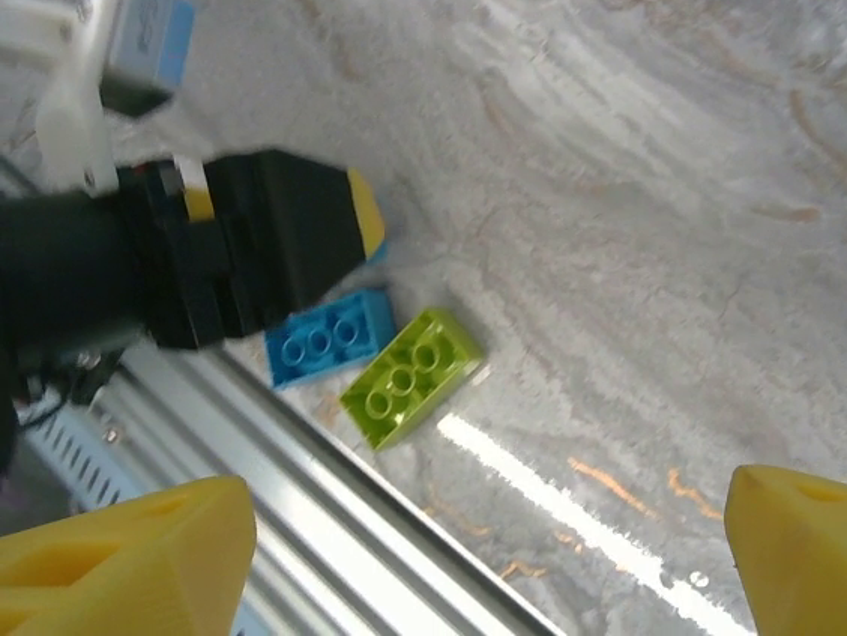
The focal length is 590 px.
In a NumPy image array indexed as img[row, col] with row 0 at the top, is the row index of the green brick @ (410, 376) smaller than that of the metal rail @ (286, 508)? Yes.
If the items were listed from top to bottom as they appear in the image, would the green brick @ (410, 376) come before the metal rail @ (286, 508)? Yes.
To centre the metal rail @ (286, 508), which direction would be productive to pan, left or right? Left.
If the robot's rightward approach in the camera view was meant to end in line with the metal rail @ (286, 508), which error did it make, stopped short or overshot? Overshot.
